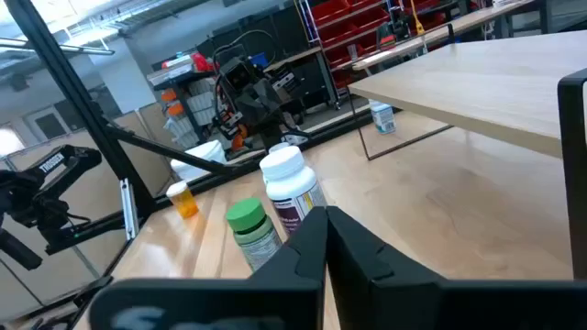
(1) Give the straight-line distance between the white cap at pixel (282,163) and the tool tip. Answer in inches. Tell me briefly.
Solution: 9.0 inches away.
(2) Give the straight-line distance between the white bottle at pixel (294,192) and the tool tip. Answer in inches. Tell me briefly.
Solution: 9.0 inches away.
(3) Give the straight-line distance between the green cap at pixel (245,214) and the tool tip. Answer in inches. Tell me briefly.
Solution: 9.2 inches away.
